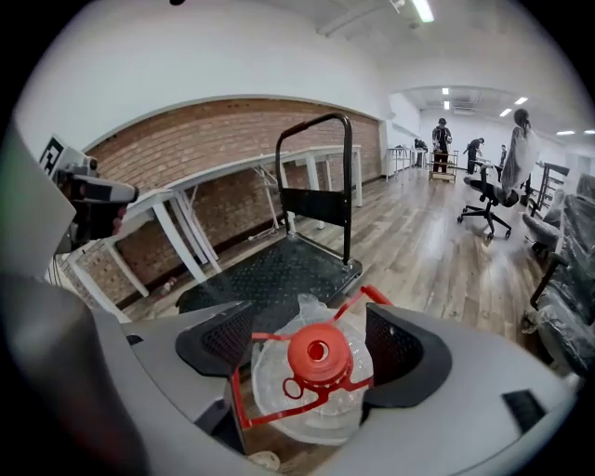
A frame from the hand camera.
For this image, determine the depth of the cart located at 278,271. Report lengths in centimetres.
Approx. 72 cm.
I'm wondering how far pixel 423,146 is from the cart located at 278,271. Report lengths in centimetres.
Approx. 682 cm.
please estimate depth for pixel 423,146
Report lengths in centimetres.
Approx. 389 cm.
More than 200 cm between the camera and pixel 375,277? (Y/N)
N.
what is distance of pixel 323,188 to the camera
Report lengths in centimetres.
Approx. 203 cm.
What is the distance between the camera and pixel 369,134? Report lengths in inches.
Approx. 94 in.
